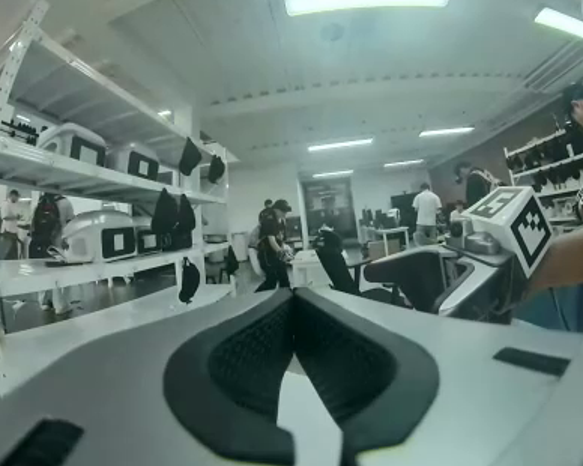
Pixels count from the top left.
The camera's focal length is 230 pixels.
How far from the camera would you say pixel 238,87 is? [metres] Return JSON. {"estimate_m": 2.58}
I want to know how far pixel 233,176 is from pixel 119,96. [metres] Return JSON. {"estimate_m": 4.74}
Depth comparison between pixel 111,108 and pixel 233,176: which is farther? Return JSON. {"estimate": "pixel 233,176"}
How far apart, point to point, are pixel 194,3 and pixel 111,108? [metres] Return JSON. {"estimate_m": 1.19}
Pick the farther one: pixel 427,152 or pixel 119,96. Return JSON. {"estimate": "pixel 427,152"}
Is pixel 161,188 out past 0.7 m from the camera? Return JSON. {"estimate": true}
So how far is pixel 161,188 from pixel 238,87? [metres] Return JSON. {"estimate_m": 2.17}
